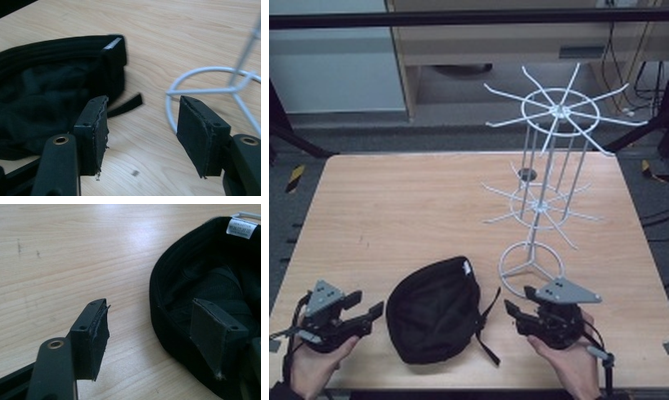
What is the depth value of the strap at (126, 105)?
21.9 cm.
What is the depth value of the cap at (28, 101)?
19.6 cm.
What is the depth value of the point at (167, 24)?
33.7 cm.
